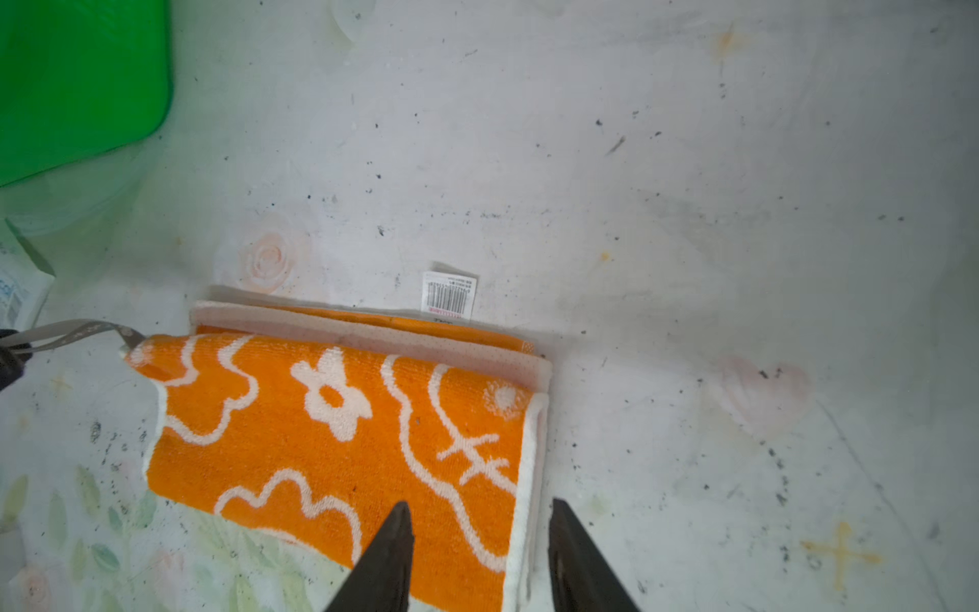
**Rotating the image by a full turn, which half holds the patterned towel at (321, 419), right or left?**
left

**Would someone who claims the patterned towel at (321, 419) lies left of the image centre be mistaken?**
no

